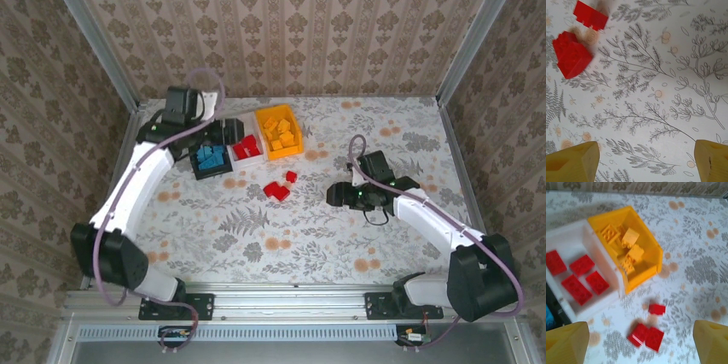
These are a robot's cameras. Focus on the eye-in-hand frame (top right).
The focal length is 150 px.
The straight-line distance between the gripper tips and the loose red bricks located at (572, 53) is 18.4 cm.
